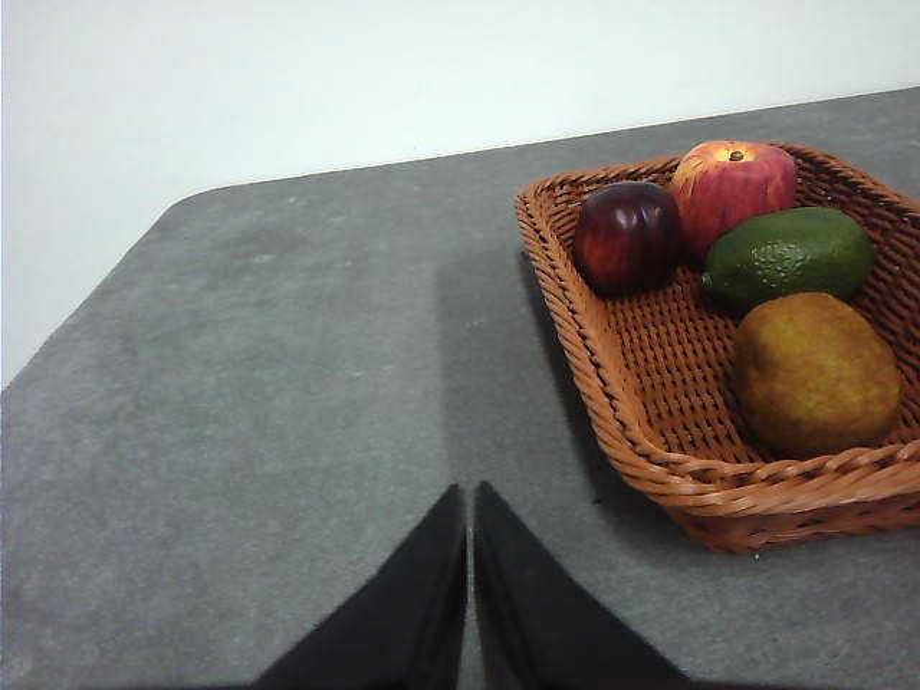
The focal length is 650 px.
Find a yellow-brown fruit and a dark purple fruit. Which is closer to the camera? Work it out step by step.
Yellow-brown fruit: at (815, 374), depth: about 24.0 cm
Dark purple fruit: at (628, 237), depth: about 35.5 cm
Depths: 24.0 < 35.5
Answer: yellow-brown fruit
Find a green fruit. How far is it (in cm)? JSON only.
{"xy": [789, 255], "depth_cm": 31.8}
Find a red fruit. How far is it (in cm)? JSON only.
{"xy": [733, 189], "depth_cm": 35.5}
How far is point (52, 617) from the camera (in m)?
0.253
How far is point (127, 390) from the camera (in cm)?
38.4
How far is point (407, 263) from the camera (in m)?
0.488
